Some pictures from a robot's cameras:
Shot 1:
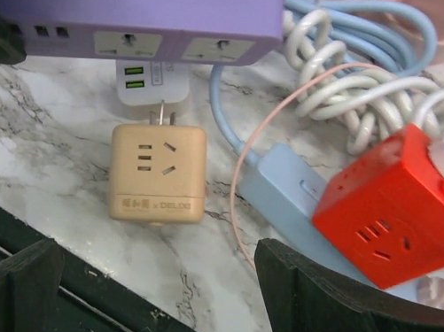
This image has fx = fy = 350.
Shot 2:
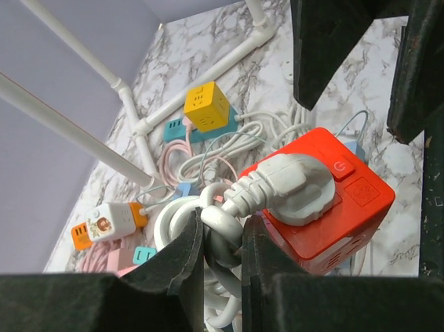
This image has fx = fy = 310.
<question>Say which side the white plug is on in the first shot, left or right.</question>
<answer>left</answer>
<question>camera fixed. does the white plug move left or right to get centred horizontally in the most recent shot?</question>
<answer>left</answer>
